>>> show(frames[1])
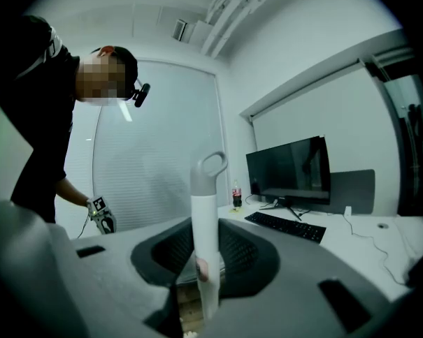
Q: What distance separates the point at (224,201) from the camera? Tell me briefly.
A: Its depth is about 1.011 metres.
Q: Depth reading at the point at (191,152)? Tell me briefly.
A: Looks like 0.912 metres.
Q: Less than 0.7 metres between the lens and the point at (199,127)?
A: no
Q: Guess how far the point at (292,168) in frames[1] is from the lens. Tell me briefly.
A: 0.558 metres.
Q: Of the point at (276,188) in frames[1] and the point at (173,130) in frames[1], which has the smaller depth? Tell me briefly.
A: I'd say the point at (276,188) in frames[1].
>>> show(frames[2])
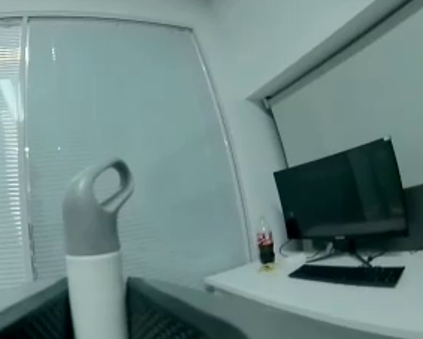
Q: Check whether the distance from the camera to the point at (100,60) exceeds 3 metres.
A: no
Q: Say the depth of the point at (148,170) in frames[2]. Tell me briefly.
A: Its depth is about 1.106 metres.
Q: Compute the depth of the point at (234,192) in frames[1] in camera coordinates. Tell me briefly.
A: Roughly 0.891 metres from the viewpoint.
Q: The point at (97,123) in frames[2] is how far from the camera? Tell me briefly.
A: Approximately 1.002 metres.
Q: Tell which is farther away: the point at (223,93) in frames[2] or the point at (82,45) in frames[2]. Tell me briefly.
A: The point at (223,93) in frames[2] is more distant.
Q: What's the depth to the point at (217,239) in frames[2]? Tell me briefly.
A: About 1.261 metres from the camera.
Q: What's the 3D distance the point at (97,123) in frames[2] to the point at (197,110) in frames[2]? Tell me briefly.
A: Approximately 0.616 metres.
